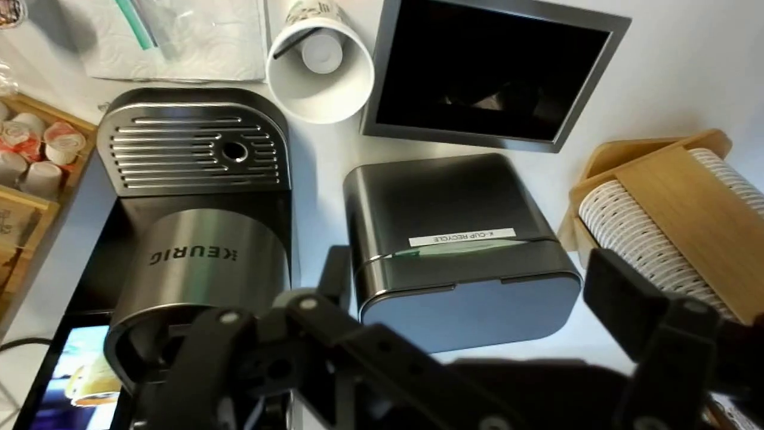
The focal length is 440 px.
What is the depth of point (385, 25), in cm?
45.4
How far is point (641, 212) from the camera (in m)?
0.574
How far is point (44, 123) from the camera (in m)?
0.455
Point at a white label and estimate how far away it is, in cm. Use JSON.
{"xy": [497, 233], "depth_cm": 49.2}
